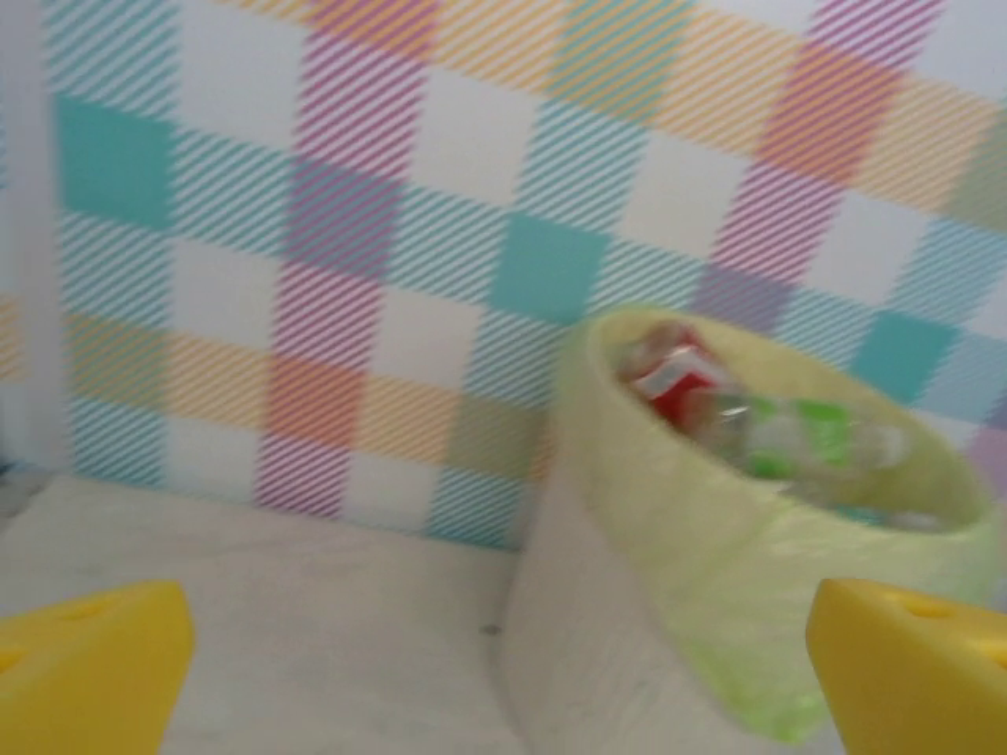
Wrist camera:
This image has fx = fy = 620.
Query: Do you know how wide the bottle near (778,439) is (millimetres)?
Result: roughly 54 millimetres
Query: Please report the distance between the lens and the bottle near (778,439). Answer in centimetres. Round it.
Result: roughly 40 centimetres
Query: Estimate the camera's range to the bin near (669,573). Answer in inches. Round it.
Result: roughly 13 inches
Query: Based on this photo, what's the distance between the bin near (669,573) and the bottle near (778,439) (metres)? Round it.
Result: roughly 0.13 metres
